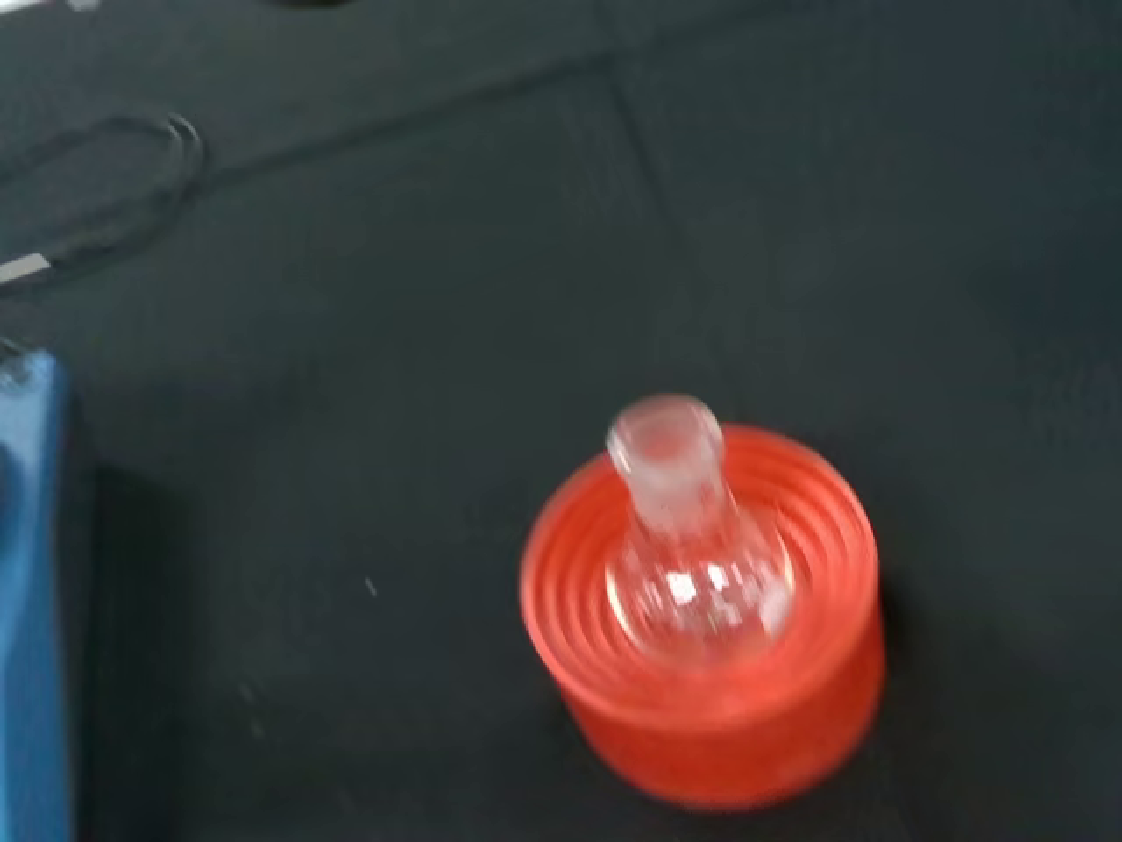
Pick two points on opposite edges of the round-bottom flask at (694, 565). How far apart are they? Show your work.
Real span: about 6.9 cm
Edge pixels: (640, 402), (725, 656)
Apparent span = sqrt((725 - 640)^2 + (656 - 402)^2) = 268 px
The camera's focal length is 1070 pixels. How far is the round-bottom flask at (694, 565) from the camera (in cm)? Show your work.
Distance from the camera = focal length * real span / apparent span = 1070 * 6.9 / 268 = 27.5 cm
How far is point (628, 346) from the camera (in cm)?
41.4
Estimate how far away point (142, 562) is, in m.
0.400
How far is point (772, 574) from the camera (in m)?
0.273
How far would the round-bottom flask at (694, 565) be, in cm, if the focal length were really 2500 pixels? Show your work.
Distance from the camera = focal length * real span / apparent span = 2500 * 6.9 / 268 = 64.4 cm
